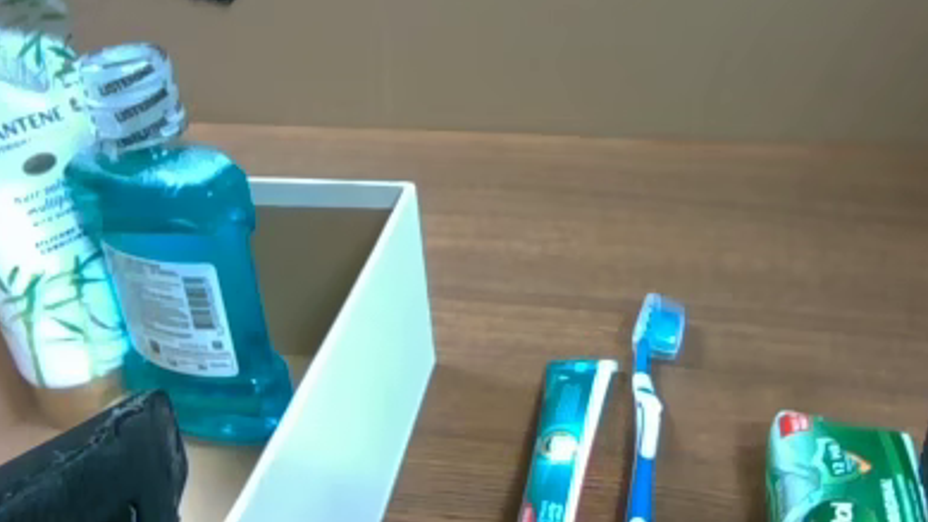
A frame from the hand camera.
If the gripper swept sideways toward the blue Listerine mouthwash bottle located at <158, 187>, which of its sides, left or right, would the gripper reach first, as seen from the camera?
right
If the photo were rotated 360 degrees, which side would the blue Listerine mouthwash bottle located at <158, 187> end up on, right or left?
left
